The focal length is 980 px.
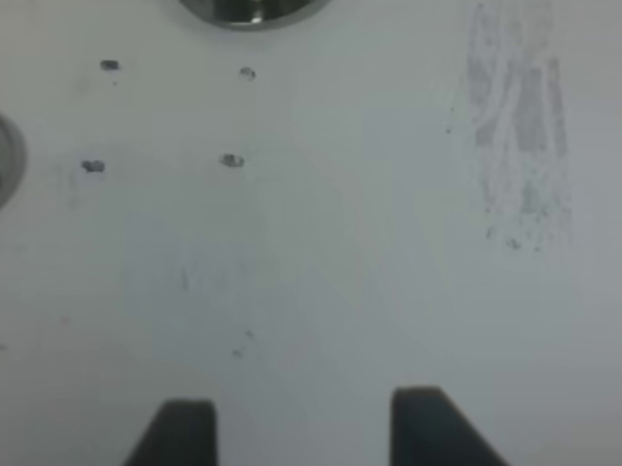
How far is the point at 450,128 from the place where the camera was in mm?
492

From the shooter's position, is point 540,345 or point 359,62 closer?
point 540,345

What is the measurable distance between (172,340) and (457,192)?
150 mm

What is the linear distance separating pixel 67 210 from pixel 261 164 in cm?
9.7

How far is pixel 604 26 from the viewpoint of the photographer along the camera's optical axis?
0.528 metres

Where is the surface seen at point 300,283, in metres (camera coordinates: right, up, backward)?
(-0.005, -0.023, -0.440)

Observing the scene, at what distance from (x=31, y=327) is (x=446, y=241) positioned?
0.620ft

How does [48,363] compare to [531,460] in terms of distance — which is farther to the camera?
[48,363]

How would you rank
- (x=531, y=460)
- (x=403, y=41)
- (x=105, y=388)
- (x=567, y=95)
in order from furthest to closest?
(x=403, y=41) → (x=567, y=95) → (x=105, y=388) → (x=531, y=460)

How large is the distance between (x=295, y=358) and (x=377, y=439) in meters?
0.049

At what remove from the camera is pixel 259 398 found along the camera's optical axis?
1.332 ft

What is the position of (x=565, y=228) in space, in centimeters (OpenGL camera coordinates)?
(11.3, 0.2, -45.0)

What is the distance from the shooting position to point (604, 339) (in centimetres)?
41.5

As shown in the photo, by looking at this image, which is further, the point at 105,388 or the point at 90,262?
the point at 90,262

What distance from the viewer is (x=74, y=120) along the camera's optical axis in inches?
20.14

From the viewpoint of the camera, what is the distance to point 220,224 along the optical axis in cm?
46.3

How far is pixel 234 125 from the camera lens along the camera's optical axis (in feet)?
1.647

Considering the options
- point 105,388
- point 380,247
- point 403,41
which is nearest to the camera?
point 105,388

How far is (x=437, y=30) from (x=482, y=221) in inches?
5.22

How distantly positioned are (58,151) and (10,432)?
15.6 centimetres

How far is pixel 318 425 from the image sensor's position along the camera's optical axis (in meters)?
0.398

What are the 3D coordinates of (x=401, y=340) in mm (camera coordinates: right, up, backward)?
(38, -45, -419)

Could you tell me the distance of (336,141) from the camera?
1.611 ft
